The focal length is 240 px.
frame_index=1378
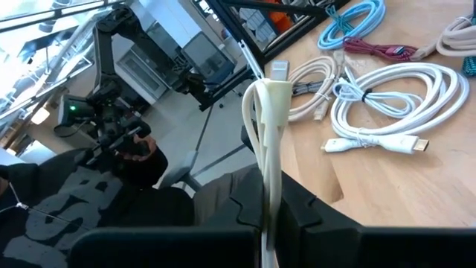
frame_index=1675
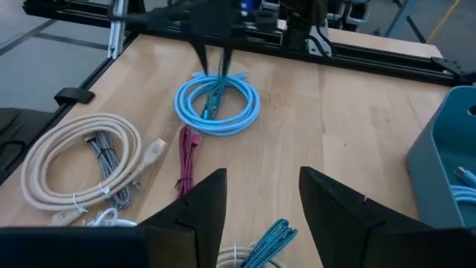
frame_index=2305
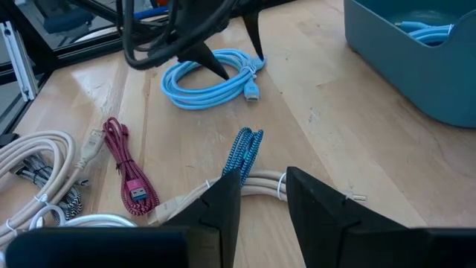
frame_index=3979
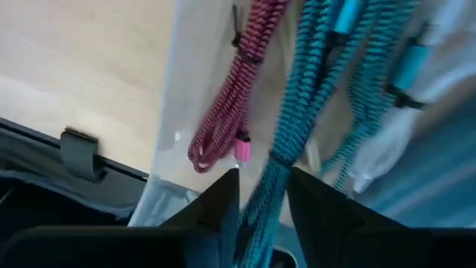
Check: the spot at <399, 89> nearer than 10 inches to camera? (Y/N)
Y.

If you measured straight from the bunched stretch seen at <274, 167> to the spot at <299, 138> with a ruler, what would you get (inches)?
That's roughly 0.7 inches.

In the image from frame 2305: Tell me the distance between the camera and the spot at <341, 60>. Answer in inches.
About 13.7 inches from the camera.

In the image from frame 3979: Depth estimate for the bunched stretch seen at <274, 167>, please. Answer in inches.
Roughly 4.2 inches from the viewpoint.

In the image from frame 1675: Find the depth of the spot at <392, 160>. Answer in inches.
Depth: 15.0 inches.

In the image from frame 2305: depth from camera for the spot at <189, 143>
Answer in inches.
11.5 inches from the camera.

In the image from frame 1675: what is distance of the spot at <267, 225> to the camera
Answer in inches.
Roughly 11.8 inches from the viewpoint.

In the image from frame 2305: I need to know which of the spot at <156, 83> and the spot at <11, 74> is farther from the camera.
The spot at <11, 74> is further away.

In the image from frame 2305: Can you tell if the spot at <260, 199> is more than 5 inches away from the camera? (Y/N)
Y.

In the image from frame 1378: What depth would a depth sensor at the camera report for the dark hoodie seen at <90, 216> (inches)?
Looks like 22.7 inches.

